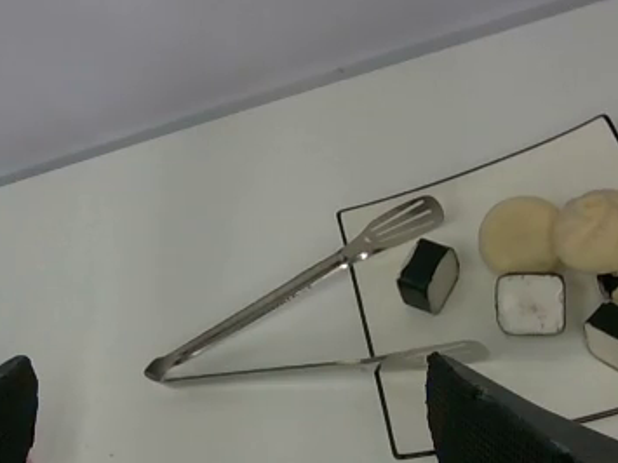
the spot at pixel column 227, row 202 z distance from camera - 65.7 centimetres
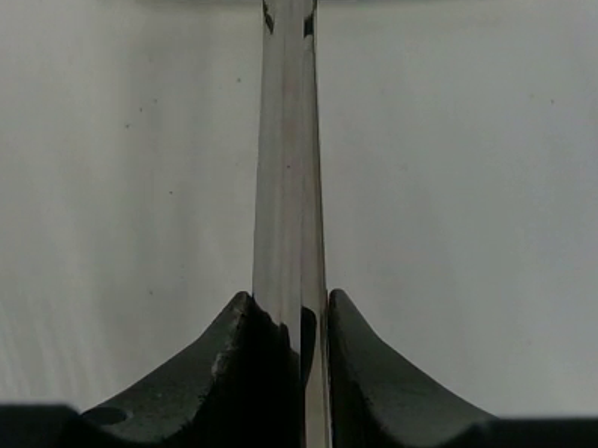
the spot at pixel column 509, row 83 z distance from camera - 28.0 centimetres
